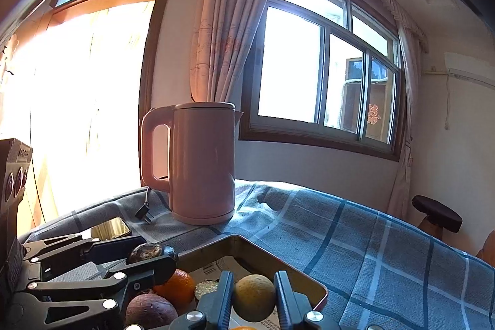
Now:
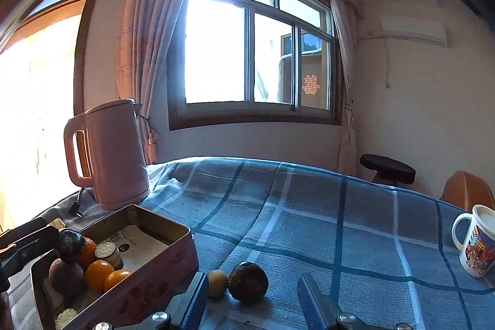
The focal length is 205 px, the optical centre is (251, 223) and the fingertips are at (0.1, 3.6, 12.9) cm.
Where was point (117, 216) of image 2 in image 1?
[217, 246]
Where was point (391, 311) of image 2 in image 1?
out of view
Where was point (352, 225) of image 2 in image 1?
[434, 289]
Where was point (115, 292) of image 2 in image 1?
out of view
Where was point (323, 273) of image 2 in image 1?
out of view
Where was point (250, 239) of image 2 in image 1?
[359, 295]
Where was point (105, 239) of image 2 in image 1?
[196, 268]
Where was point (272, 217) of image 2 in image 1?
[375, 273]
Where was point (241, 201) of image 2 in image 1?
[342, 248]
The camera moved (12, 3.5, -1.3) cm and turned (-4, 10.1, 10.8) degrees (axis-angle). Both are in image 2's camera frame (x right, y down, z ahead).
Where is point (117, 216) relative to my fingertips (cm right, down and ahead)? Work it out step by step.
Same point in image 1: (217, 246)
Lens distortion: too large to triangulate
Depth ≈ 26.7 cm
Right of the camera ≈ -20.7 cm
Down from the camera ≈ -1.1 cm
Offset = (right, down, depth) − fingertips = (-20.7, -1.1, 26.7) − (0.1, 3.6, 12.9) = (-20.8, -4.7, 13.8) cm
Would closing now pinch that exact spot? no
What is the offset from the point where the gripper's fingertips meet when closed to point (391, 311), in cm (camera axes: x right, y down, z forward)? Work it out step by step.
Same point in image 1: out of view, so can't triangulate
Depth ≈ 16.9 cm
Right of the camera ≈ 15.2 cm
Down from the camera ≈ 9.5 cm
Offset = (right, down, depth) − fingertips = (15.2, 9.5, 16.9) − (0.1, 3.6, 12.9) = (15.1, 5.9, 4.0) cm
Would closing now pinch that exact spot? no
